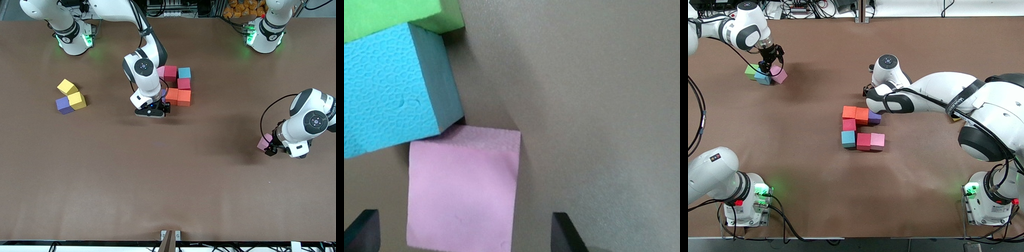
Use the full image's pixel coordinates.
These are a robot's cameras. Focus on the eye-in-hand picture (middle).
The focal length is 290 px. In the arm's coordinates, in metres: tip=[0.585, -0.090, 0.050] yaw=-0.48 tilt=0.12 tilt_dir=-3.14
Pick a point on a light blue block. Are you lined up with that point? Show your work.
Light blue block: at (384, 91)
Where the gripper would land: (466, 226)
Gap right in the image ≈ -0.040 m
Gap up in the image ≈ 0.076 m
Image right, in the arm's axes = (cos(yaw), sin(yaw)) = (cos(-0.48), sin(-0.48)) = (0.887, -0.462)
Image up, in the arm's axes = (-sin(yaw), cos(yaw)) = (0.462, 0.887)
Move = gap right * image right + gap up * image up = -0.040 * (0.887, -0.462) + 0.076 * (0.462, 0.887) = (0.000, 0.086) m
New position = tip + move = (0.585, -0.090) + (0.000, 0.086) = (0.585, -0.004) m
Length of the move = sqrt(0.000^2 + 0.086^2) = 0.086 m
Lined up (within 0.02 m)? 0.086 >= 0.02, so no
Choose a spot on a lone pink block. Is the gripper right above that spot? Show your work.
Lone pink block: at (463, 192)
Where the gripper would land: (466, 226)
Gap right in the image ≈ 0.001 m
Gap up in the image ≈ 0.022 m
Image right, in the arm's axes = (cos(yaw), sin(yaw)) = (cos(-0.48), sin(-0.48)) = (0.887, -0.462)
Image up, in the arm's axes = (-sin(yaw), cos(yaw)) = (0.462, 0.887)
Move = gap right * image right + gap up * image up = 0.001 * (0.887, -0.462) + 0.022 * (0.462, 0.887) = (0.011, 0.019) m
New position = tip + move = (0.585, -0.090) + (0.011, 0.019) = (0.596, -0.071) m
Length of the move = sqrt(0.011^2 + 0.019^2) = 0.022 m
Lined up (within 0.02 m)? 0.022 >= 0.02, so no
